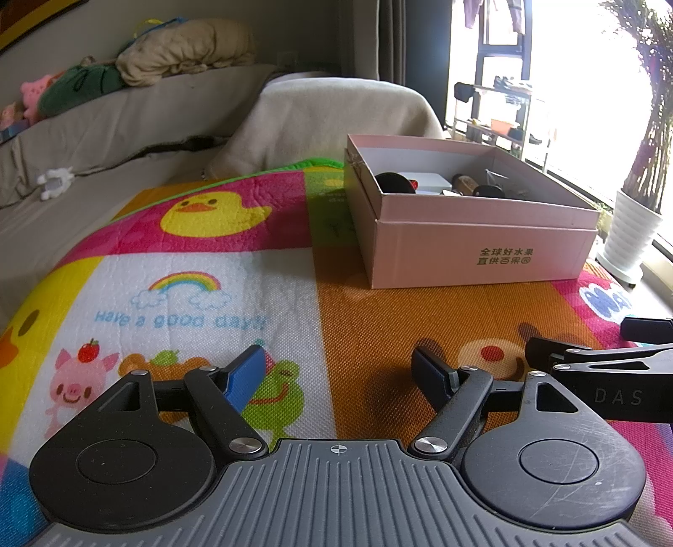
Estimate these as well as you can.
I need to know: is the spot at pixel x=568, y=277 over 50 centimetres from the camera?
No

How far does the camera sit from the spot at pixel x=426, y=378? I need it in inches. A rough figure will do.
Somewhere near 5 inches.

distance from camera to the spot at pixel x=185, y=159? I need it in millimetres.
750 millimetres or so.

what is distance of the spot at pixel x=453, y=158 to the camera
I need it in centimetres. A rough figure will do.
Around 34 centimetres.

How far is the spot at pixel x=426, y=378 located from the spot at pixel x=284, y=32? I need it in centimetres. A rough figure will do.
About 111 centimetres.

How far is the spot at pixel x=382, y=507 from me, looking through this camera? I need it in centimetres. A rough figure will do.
I'd estimate 4 centimetres.

